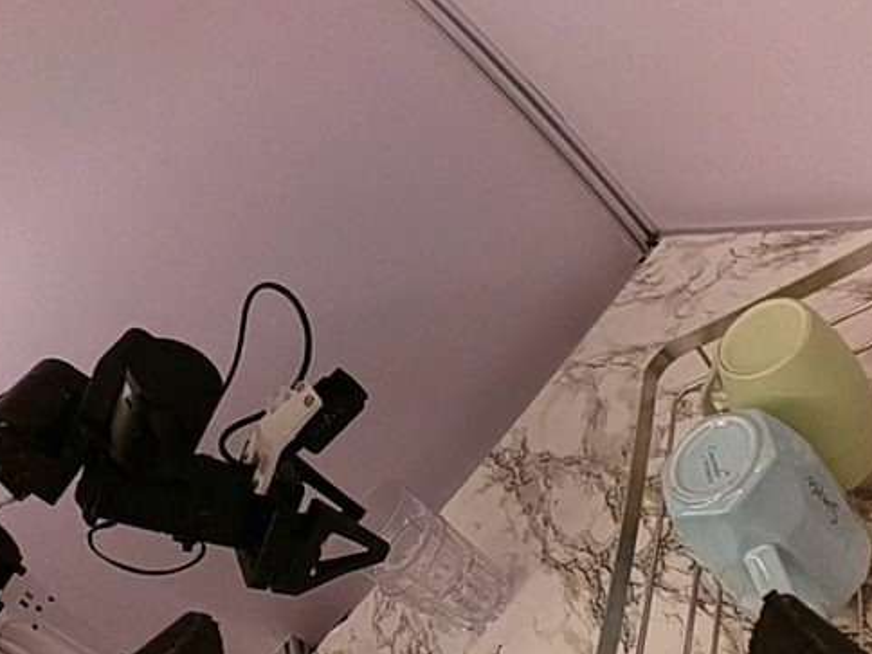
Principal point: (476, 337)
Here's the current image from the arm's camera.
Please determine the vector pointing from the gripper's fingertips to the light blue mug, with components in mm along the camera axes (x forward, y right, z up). (141, 116, -19)
